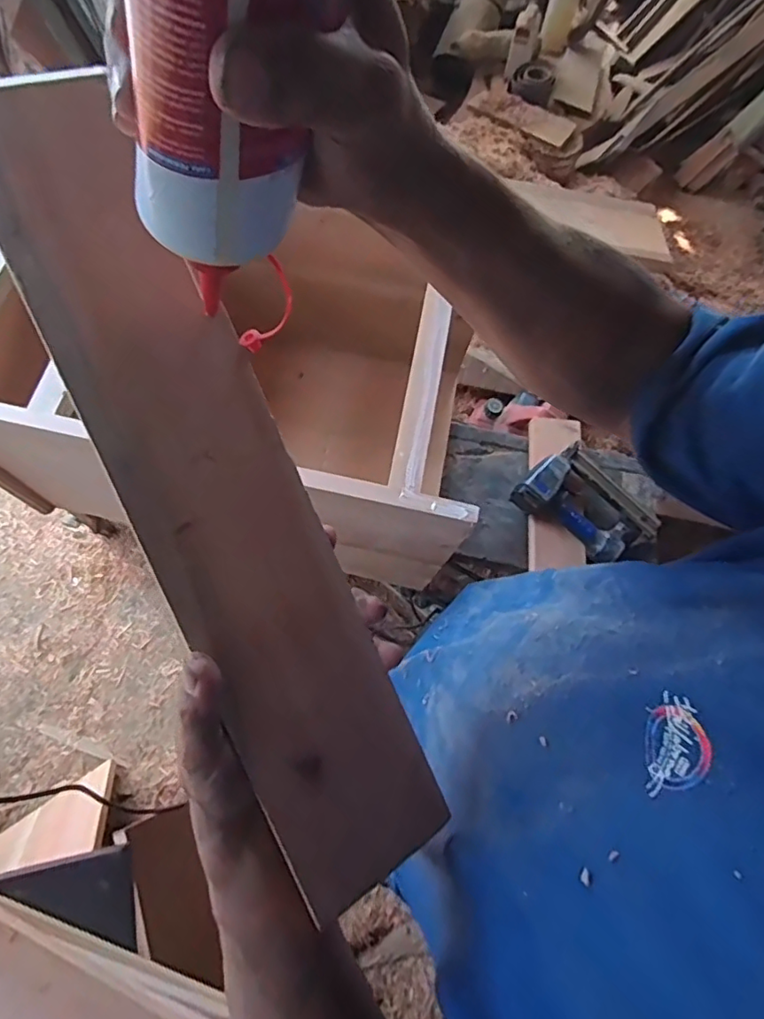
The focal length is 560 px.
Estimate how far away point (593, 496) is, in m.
0.931
